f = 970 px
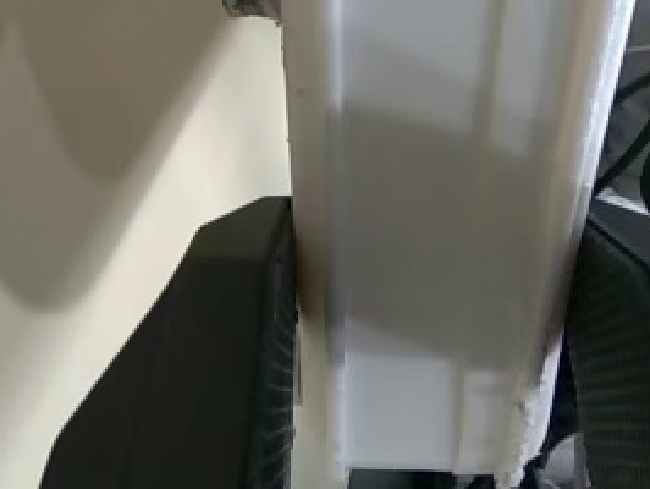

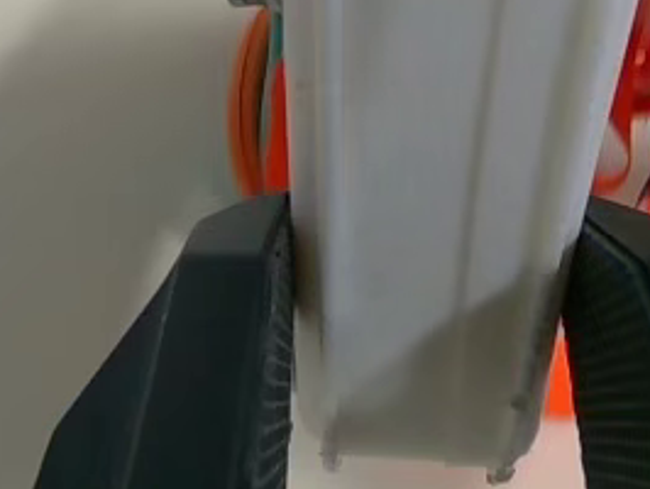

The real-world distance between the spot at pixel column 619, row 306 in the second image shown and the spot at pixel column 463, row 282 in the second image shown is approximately 1.6 centimeters.
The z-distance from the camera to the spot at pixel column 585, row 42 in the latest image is 7.7 centimeters.
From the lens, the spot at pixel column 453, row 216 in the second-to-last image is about 8.5 centimeters away.
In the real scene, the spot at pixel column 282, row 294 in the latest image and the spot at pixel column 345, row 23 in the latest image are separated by 2.4 centimeters, point to point.
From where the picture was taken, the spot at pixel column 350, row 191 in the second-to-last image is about 8.4 centimeters away.
